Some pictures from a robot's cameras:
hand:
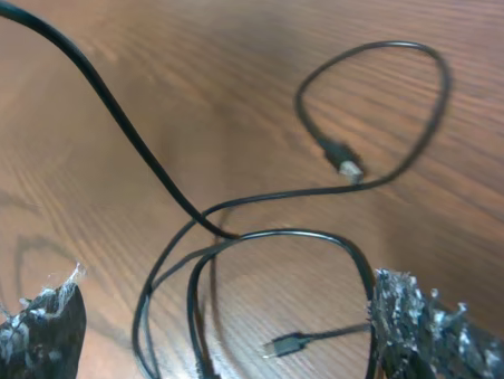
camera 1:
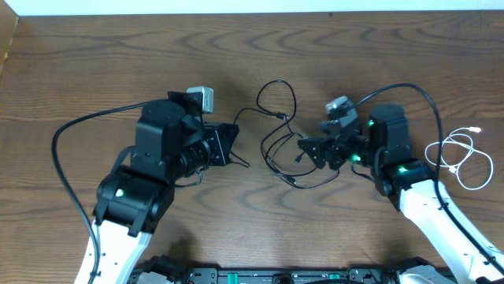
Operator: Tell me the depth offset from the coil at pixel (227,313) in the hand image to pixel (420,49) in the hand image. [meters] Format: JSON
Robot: {"result_m": 0.040}
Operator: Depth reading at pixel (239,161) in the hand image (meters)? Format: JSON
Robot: {"result_m": 0.296}
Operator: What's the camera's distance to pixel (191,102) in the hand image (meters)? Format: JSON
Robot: {"result_m": 0.344}
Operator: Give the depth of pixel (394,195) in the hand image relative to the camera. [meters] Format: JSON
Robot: {"result_m": 0.245}
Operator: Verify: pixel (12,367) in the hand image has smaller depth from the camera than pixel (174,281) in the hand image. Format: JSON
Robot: {"result": true}
